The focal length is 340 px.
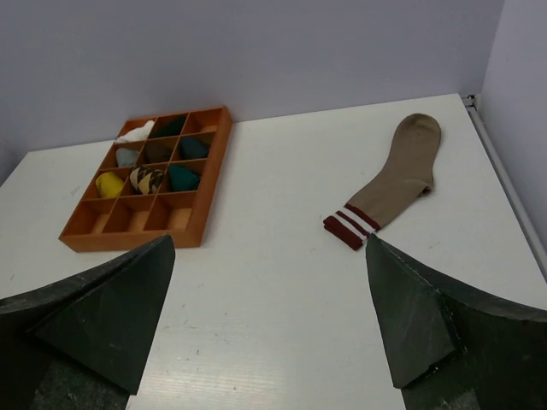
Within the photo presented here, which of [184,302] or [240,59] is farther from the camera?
[240,59]

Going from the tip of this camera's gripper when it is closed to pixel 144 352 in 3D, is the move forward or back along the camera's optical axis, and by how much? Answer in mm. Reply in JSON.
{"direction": "back", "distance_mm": 31}

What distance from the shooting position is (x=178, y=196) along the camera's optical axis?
0.612 meters

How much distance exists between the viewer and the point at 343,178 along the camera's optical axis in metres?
0.608

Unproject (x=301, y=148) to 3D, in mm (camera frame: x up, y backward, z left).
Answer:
(112, -683, -42)

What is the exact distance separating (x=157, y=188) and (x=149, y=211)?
2.27 inches

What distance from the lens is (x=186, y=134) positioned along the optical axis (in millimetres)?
746

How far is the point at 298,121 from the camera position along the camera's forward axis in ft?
2.425

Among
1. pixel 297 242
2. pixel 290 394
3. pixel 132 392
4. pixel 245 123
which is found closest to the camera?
pixel 132 392

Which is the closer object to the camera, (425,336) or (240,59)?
(425,336)

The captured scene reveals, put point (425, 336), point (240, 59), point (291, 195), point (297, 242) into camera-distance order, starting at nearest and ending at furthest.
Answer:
point (425, 336)
point (297, 242)
point (291, 195)
point (240, 59)

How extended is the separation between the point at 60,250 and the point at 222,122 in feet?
1.358

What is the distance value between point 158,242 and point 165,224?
51.8cm

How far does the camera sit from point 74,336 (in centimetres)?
7.9

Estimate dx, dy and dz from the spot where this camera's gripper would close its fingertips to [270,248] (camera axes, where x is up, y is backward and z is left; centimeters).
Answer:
(-5.6, -39.7, 1.1)

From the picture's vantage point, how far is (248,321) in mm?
478

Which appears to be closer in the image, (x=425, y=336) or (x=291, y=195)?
(x=425, y=336)

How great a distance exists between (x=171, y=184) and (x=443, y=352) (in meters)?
0.624

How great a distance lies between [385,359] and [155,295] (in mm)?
368

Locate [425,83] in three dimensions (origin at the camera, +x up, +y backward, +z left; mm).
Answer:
(246, -684, -297)

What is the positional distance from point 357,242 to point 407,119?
28.2 cm

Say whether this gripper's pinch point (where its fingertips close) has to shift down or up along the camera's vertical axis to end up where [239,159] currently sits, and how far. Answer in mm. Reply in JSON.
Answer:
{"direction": "up", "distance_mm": 110}

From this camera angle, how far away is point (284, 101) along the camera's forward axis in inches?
29.31

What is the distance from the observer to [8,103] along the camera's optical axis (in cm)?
80.8

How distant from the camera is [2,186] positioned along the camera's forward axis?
2.744 ft

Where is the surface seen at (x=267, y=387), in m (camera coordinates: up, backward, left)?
(-0.231, -0.419, 0.017)

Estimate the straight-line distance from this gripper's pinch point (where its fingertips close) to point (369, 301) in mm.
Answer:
355
